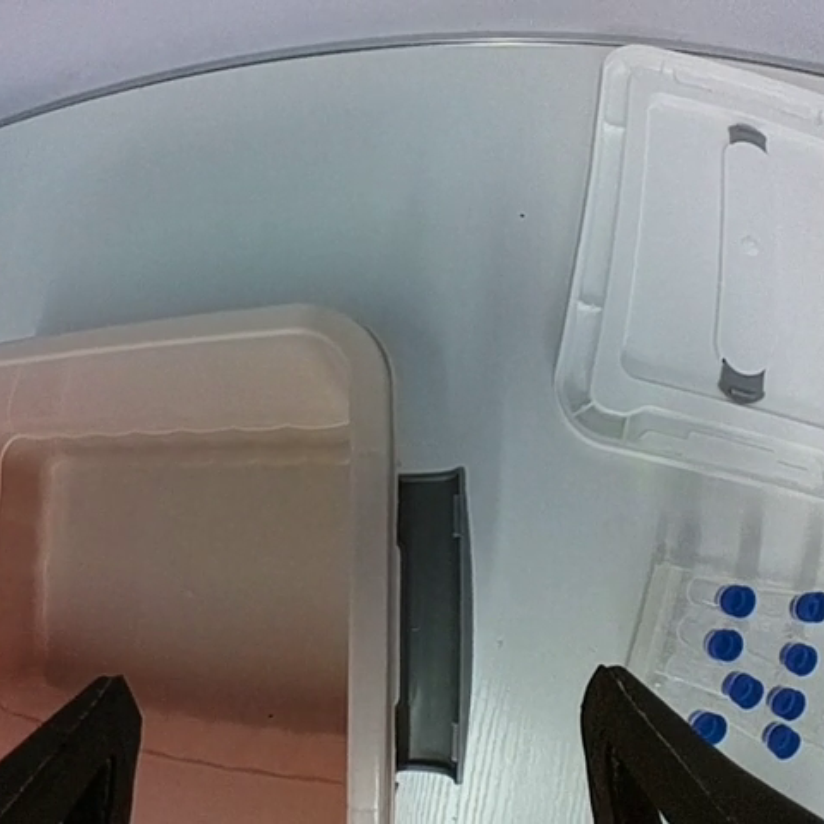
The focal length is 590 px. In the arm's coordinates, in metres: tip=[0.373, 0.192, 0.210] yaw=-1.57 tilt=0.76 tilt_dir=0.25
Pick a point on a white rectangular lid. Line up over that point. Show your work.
White rectangular lid: pixel (714, 258)
Going straight down, the gripper lands at: (416, 652)
Offset right in the picture ~ 0.174 m
Offset up in the picture ~ 0.192 m
Picture right, in the arm's axes = (cos(yaw), sin(yaw)) = (cos(-1.57), sin(-1.57)) = (0.001, -1.000)
Picture up, in the arm's axes = (-sin(yaw), cos(yaw)) = (1.000, 0.001)
Move = offset right * picture right + offset up * picture up = 0.174 * (0.001, -1.000) + 0.192 * (1.000, 0.001) = (0.192, -0.174) m
Goal = tip + move = (0.373, 0.192) + (0.192, -0.174) = (0.565, 0.018) m
Length of the move = sqrt(0.192**2 + (-0.174)**2) = 0.259 m
Already lined up (within 0.02 m)? 0.259 >= 0.02, so no
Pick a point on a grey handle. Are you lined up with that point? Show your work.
Grey handle: pixel (428, 618)
Going straight down, the gripper lands at: (416, 652)
Offset right in the picture ~ 0.003 m
Offset up in the picture ~ 0.010 m
Picture right, in the arm's axes = (cos(yaw), sin(yaw)) = (cos(-1.57), sin(-1.57)) = (0.001, -1.000)
Picture up, in the arm's axes = (-sin(yaw), cos(yaw)) = (1.000, 0.001)
Move = offset right * picture right + offset up * picture up = 0.003 * (0.001, -1.000) + 0.010 * (1.000, 0.001) = (0.010, -0.003) m
Goal = tip + move = (0.373, 0.192) + (0.010, -0.003) = (0.383, 0.189) m
Length of the move = sqrt(0.010**2 + (-0.003)**2) = 0.010 m
Lined up (within 0.02 m)? 0.010 < 0.02, so yes
